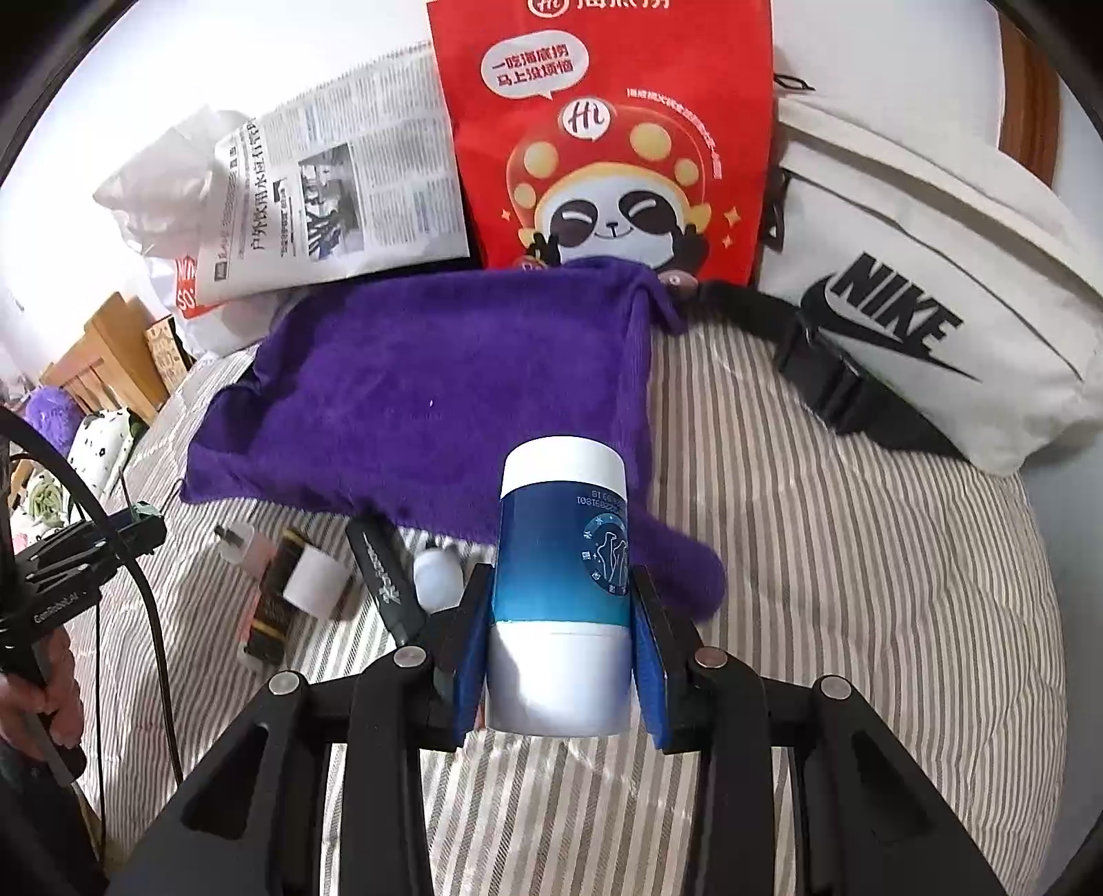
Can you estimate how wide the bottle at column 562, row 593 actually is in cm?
3.3 cm.
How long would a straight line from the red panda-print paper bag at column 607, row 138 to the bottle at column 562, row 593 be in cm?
28.8 cm.
